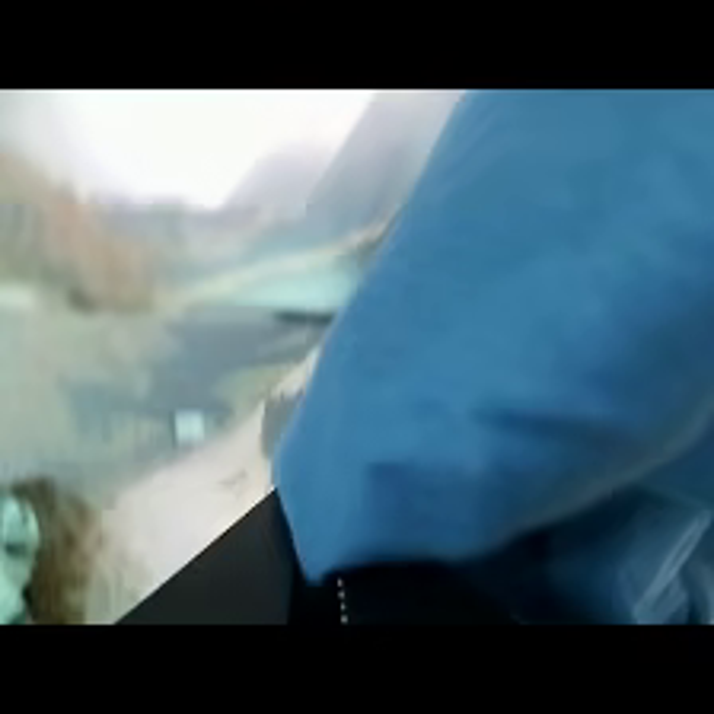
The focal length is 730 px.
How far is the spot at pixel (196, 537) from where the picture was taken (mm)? 694mm
